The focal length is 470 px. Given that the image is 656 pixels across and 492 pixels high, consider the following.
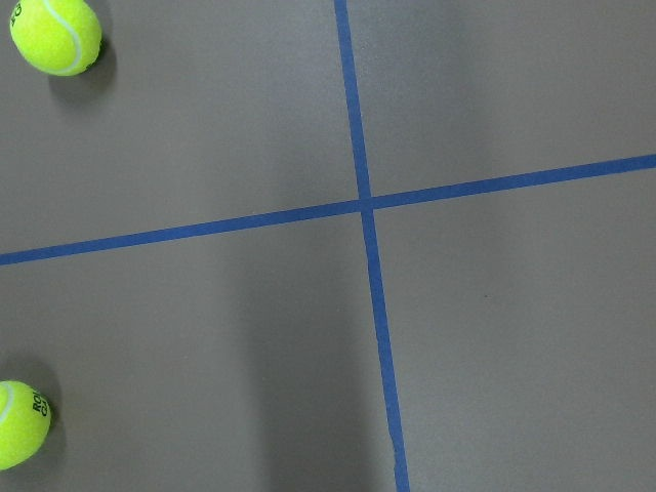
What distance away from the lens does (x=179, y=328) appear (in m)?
0.399

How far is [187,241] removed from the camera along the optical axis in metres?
0.403

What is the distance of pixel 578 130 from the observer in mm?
358

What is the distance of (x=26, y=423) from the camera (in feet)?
1.207

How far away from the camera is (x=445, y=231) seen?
37.0 cm

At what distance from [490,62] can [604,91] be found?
0.087 m

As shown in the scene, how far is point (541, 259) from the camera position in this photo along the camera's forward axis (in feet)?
1.172

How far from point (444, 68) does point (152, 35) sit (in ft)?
0.842

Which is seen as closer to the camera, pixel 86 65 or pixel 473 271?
pixel 473 271

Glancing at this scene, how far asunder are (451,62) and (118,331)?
0.357 metres

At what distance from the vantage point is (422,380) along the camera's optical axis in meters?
0.366

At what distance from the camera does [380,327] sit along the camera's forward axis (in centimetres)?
37.3

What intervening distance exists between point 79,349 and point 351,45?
349 mm

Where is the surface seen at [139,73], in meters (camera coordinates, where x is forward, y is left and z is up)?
(0.419, 0.167, 0.152)

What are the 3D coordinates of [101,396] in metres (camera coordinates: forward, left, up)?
(0.406, 0.195, -0.131)

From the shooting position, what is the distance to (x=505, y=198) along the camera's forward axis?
1.194ft

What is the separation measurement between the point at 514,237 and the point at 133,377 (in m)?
0.333

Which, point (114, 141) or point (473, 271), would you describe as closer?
point (473, 271)

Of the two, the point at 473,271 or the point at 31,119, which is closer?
the point at 473,271

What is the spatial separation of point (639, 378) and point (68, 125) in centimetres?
51.2

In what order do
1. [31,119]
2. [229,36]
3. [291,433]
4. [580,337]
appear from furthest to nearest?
[31,119] > [229,36] > [291,433] > [580,337]

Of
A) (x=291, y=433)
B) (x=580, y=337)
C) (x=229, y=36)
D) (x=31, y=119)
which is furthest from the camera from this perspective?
(x=31, y=119)

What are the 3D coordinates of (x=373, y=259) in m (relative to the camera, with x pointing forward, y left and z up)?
(0.377, -0.036, -0.012)
